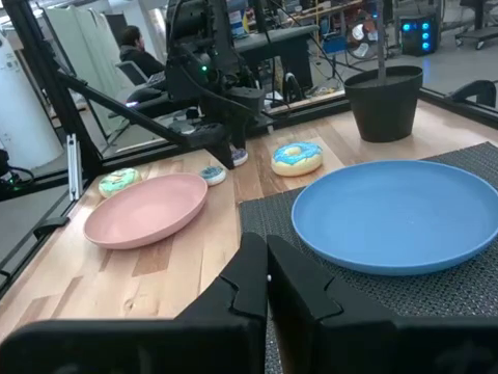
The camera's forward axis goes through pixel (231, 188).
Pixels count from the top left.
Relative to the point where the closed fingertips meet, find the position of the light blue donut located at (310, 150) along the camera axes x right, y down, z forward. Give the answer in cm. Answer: (10.9, -8.4, 42.0)
